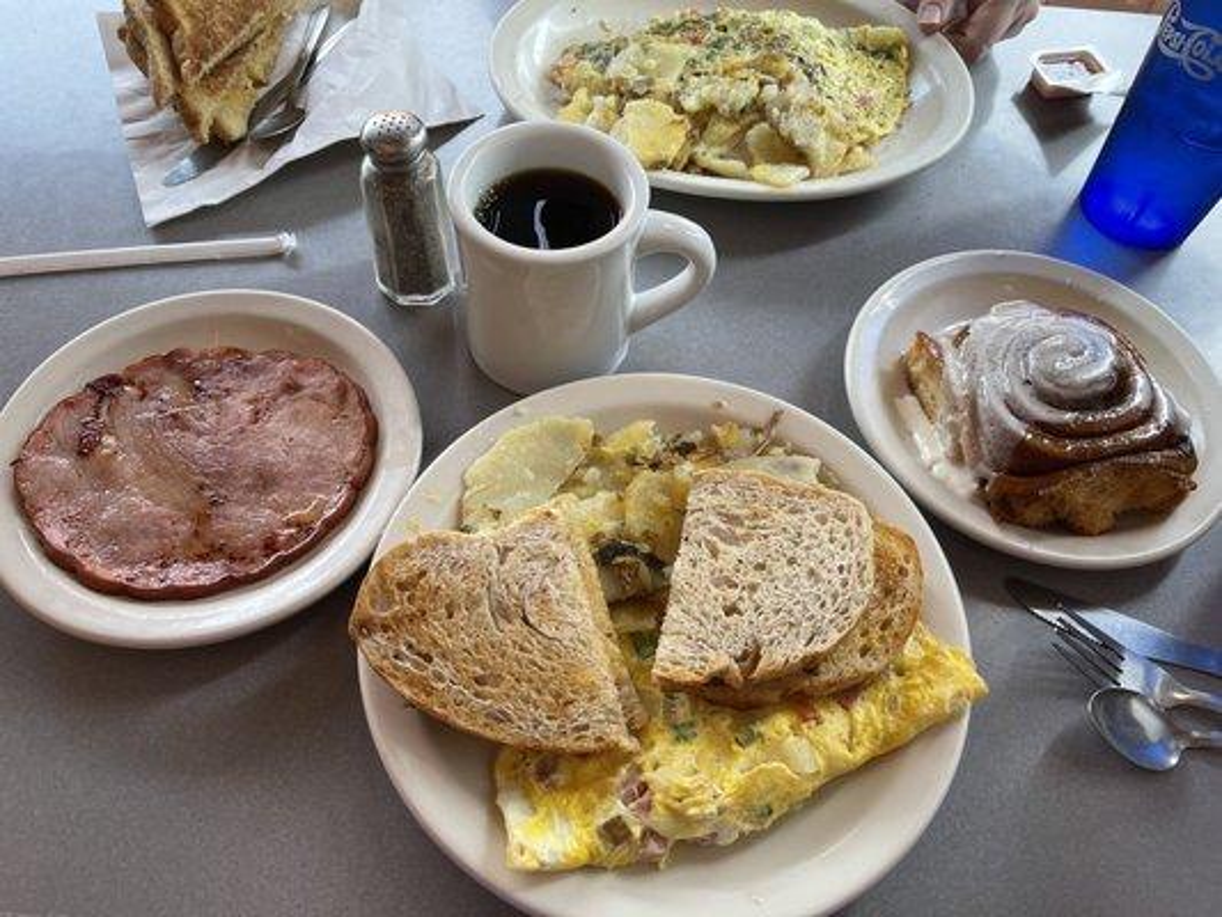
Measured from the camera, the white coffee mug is 55.0cm away.
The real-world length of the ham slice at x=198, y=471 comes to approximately 14.7cm.
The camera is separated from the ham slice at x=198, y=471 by 55.3cm.
